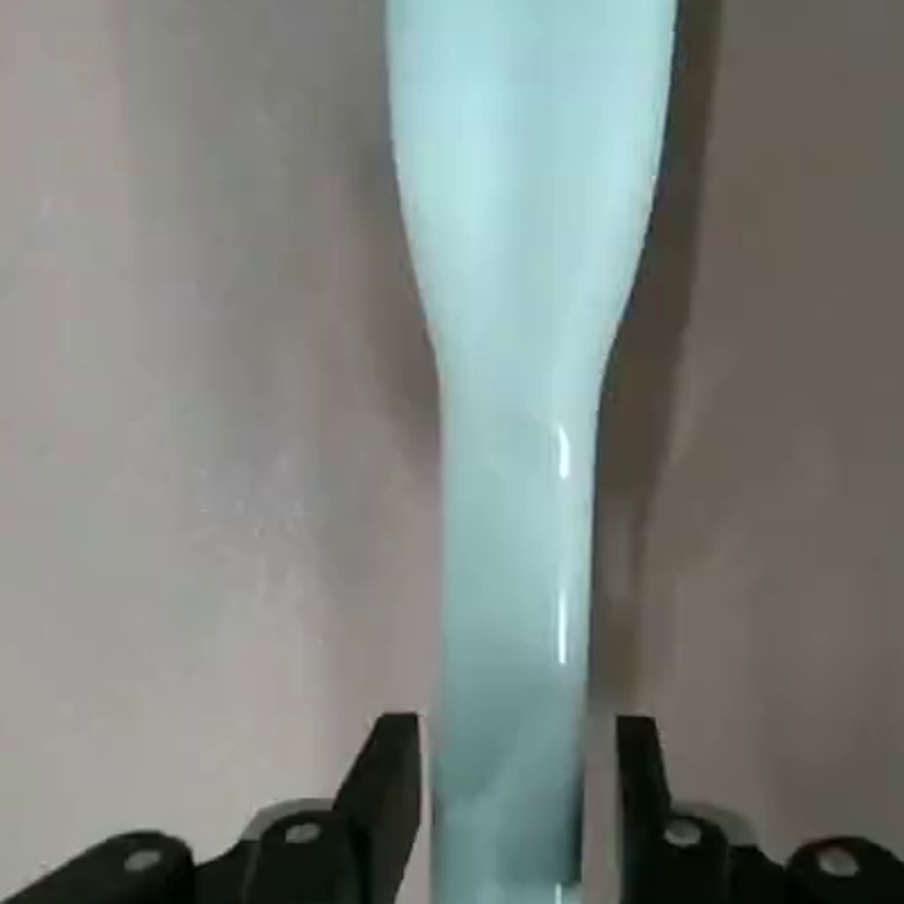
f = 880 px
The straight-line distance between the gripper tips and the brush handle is 11.7 cm.
